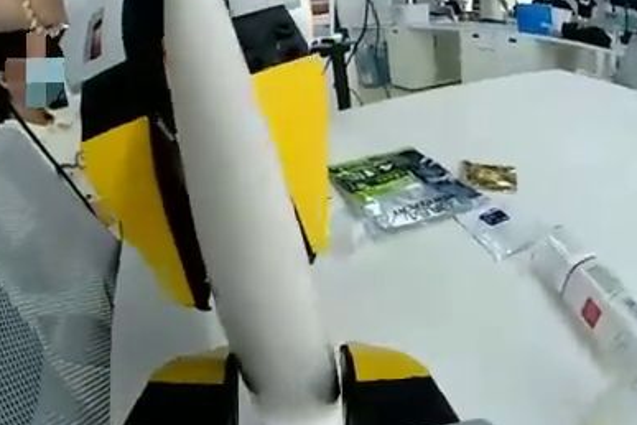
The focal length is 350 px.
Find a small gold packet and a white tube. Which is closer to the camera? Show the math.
Small gold packet: at (483, 177), depth ≈ 32.3 cm
White tube: at (249, 234), depth ≈ 7.5 cm
Compare the depths: 7.5 < 32.3
Closer: white tube
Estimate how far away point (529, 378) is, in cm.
13.4
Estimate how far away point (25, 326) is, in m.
0.17
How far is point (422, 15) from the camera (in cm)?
317.7
